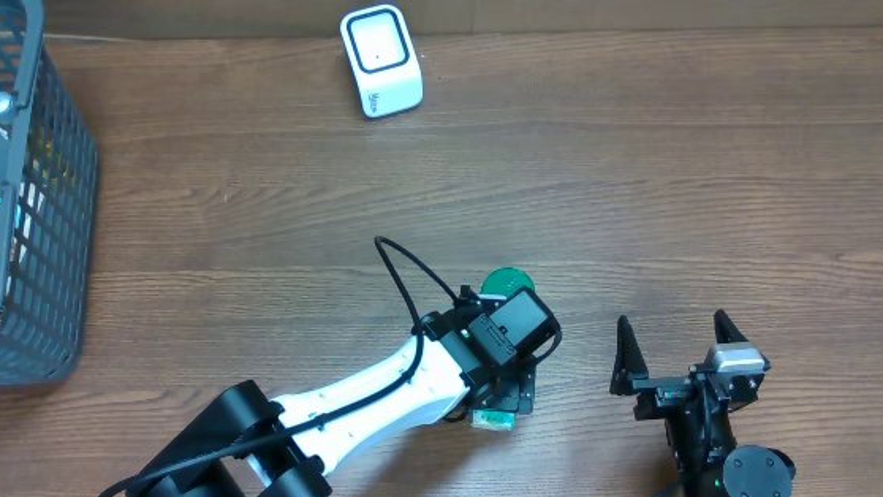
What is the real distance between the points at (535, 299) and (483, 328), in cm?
5.5
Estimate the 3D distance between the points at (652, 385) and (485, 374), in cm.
19.5
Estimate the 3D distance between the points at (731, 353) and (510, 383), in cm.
23.0
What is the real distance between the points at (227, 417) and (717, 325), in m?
0.532
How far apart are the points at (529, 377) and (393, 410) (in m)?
0.310
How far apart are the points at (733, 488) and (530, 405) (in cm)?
24.1
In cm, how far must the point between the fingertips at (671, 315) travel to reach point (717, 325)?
4.9
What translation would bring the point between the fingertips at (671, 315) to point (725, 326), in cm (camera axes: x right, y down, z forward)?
4.9, 1.1, -1.7
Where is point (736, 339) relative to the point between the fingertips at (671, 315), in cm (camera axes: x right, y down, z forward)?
5.2, 2.2, -3.5
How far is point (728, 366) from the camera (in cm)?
74.7
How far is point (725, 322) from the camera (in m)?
0.733
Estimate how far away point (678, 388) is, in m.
0.687
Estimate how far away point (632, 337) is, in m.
0.725
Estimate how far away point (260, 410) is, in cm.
45.1
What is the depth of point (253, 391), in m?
0.458
